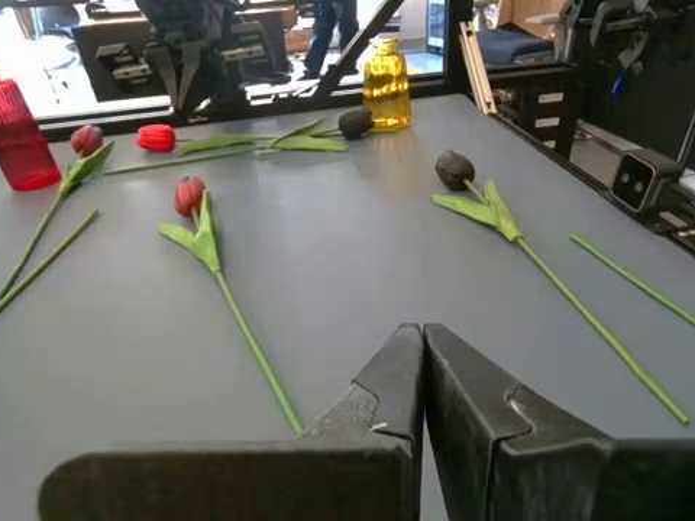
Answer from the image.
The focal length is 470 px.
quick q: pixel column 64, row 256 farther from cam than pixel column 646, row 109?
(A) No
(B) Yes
(A) No

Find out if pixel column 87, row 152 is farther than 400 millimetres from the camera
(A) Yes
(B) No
(A) Yes

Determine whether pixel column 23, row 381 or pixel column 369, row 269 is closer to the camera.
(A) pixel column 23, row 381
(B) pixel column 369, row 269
(A) pixel column 23, row 381

